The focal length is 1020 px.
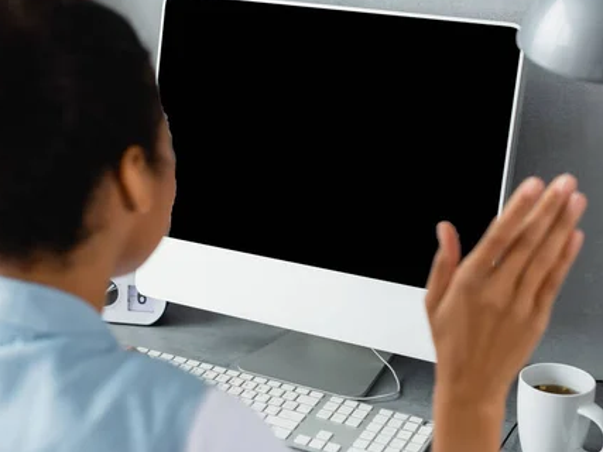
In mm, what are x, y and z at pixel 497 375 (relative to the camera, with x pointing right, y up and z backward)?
(137, -104, -715)

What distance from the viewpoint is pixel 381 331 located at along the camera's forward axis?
3.93 ft

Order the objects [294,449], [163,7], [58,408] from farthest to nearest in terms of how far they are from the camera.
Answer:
[163,7] > [294,449] > [58,408]

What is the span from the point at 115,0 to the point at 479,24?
2.00 ft

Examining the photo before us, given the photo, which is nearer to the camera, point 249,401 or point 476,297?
point 476,297

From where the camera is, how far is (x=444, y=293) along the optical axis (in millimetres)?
717

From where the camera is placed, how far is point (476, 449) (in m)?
0.74

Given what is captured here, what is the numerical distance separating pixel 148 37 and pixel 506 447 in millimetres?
763

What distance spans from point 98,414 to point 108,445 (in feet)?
0.06

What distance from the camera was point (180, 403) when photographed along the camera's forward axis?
640 millimetres

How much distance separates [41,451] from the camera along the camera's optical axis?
613mm

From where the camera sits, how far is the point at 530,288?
686 mm

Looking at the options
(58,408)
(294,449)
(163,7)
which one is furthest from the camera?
(163,7)

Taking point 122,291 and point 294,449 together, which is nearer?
point 294,449

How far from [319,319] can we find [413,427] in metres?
0.17

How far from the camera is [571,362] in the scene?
1318 millimetres

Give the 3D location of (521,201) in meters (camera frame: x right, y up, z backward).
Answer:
(0.14, 0.02, -0.67)

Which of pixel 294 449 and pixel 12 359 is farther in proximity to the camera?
pixel 294 449

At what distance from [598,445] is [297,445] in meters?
0.34

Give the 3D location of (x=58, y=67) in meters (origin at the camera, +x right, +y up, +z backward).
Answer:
(-0.15, 0.10, -0.64)

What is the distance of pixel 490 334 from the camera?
2.29 feet

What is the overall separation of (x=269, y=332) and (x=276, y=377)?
0.49 feet

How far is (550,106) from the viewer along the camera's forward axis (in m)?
1.24
